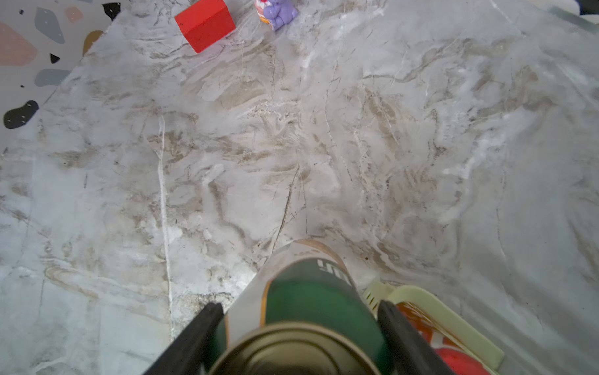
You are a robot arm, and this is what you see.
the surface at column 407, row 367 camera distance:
7 centimeters
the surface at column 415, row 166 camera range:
23 centimeters
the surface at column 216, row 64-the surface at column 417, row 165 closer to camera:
The surface at column 417, row 165
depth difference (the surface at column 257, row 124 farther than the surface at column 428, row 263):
4 centimeters
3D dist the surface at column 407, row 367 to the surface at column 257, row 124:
24 centimeters
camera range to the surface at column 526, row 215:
21 centimeters
